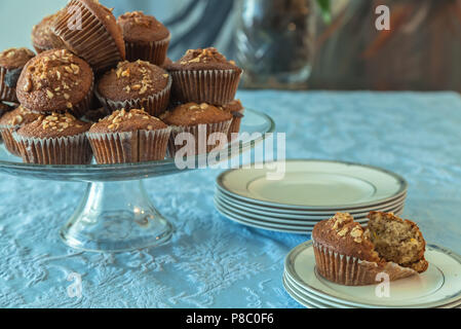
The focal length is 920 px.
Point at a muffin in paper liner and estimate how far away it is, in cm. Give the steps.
Pixel: (354, 268)
Opposite edges: (315, 261), (416, 273)
Span in the image = √((416 − 315)² + (273 − 261)²) = 102 px
Physical span ≈ 7.9 cm
Depth = focal length × physical span / span in the image = 920 × 7.9 / 102 = 71.3 cm
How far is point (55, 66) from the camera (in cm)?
83.9
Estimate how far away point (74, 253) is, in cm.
83.5
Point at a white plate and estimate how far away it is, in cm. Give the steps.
Pixel: (311, 212)
Opposite edges: (217, 195), (404, 202)
Span in the image = √((404 − 217)² + (202 − 195)²) = 187 px
Physical span ≈ 17.5 cm
Depth = focal length × physical span / span in the image = 920 × 17.5 / 187 = 86.1 cm
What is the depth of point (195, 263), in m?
0.813
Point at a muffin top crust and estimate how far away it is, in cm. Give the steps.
Pixel: (54, 81)
Opposite edges: (17, 93), (91, 70)
Span in the image = √((91 − 17)² + (93 − 70)²) = 77 px
Physical span ≈ 7.0 cm
Depth = focal length × physical span / span in the image = 920 × 7.0 / 77 = 83.6 cm
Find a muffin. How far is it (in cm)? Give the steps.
Pixel: (368, 249)
Opposite edges: (314, 249), (424, 249)
Span in the image = 424 − 314 = 110 px
Physical span ≈ 8.8 cm
Depth = focal length × physical span / span in the image = 920 × 8.8 / 110 = 73.6 cm
